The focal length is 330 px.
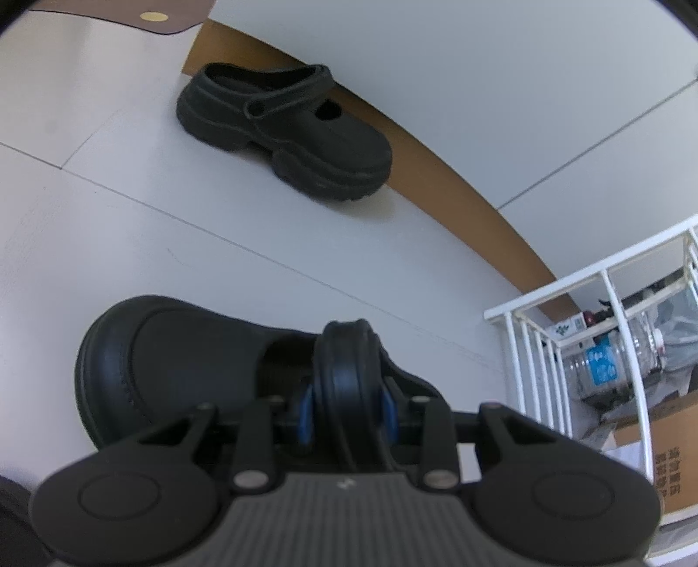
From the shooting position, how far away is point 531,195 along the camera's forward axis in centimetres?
43.1

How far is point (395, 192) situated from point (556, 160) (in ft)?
0.848

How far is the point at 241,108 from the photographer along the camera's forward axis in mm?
274

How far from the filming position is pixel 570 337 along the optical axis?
0.579m

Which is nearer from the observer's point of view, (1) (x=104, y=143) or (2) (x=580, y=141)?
(1) (x=104, y=143)

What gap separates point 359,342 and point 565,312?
77.5 cm

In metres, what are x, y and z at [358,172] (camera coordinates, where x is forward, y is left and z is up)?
(0.340, -0.019, 0.152)

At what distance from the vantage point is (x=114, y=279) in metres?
0.198

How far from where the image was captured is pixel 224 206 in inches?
11.10

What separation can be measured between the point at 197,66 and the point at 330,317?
14.35 inches

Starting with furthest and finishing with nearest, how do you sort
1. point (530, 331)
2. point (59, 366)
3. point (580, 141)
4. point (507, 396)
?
point (530, 331) → point (507, 396) → point (580, 141) → point (59, 366)

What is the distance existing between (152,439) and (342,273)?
0.279 meters

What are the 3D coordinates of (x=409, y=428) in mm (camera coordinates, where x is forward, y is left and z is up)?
(95, -21, -35)

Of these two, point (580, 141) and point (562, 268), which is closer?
point (580, 141)

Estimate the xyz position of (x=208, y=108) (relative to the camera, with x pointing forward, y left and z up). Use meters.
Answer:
(0.267, 0.133, 0.204)

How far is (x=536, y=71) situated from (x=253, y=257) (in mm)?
393

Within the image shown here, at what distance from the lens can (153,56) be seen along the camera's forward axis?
0.960 ft

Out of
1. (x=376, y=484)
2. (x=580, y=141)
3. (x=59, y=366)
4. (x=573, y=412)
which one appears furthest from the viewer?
(x=573, y=412)

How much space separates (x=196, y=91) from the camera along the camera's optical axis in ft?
0.847

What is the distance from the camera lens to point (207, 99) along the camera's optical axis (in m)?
0.261

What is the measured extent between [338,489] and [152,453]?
0.047m

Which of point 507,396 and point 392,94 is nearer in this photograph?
point 392,94

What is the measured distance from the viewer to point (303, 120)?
29.0 cm
